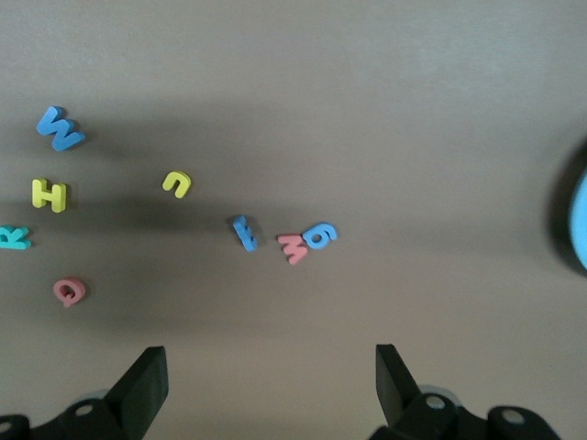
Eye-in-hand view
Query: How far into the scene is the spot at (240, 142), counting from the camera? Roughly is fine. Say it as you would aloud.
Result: thirty-five centimetres
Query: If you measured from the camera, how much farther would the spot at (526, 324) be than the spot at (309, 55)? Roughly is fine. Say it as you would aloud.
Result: ten centimetres
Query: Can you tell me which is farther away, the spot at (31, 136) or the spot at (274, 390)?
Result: the spot at (274, 390)
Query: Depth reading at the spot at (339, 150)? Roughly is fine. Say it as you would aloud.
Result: thirty-five centimetres
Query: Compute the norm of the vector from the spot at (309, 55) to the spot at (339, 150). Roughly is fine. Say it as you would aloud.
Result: nine centimetres
